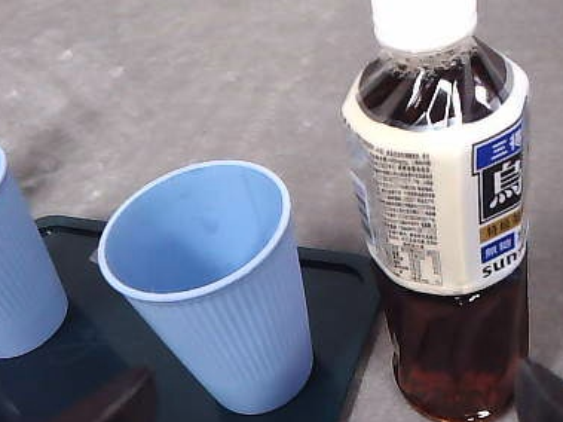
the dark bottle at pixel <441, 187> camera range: 206 millimeters
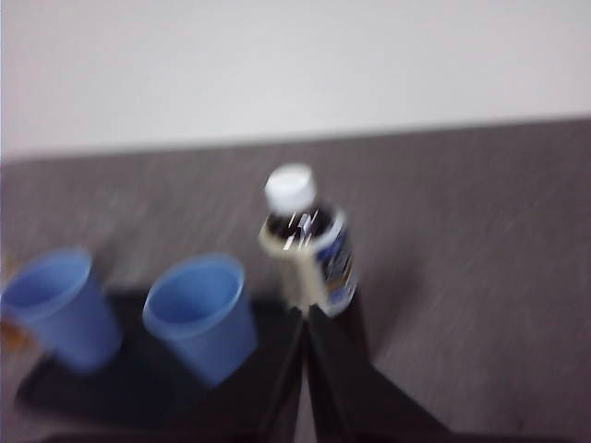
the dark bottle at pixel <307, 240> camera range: 270 millimeters
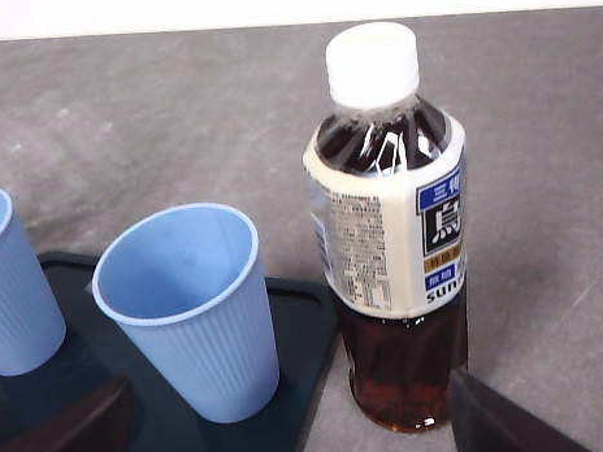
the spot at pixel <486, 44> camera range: 596 millimeters
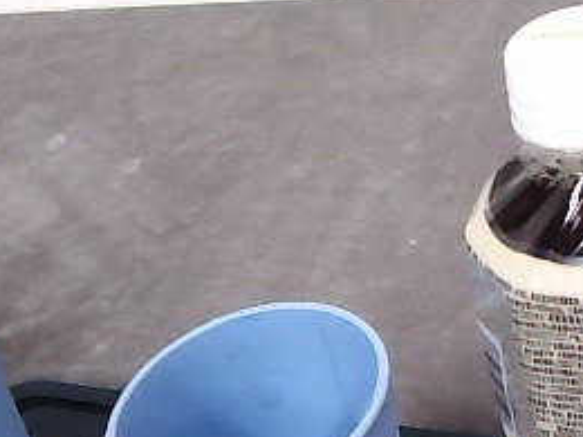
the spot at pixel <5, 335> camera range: 536 millimeters
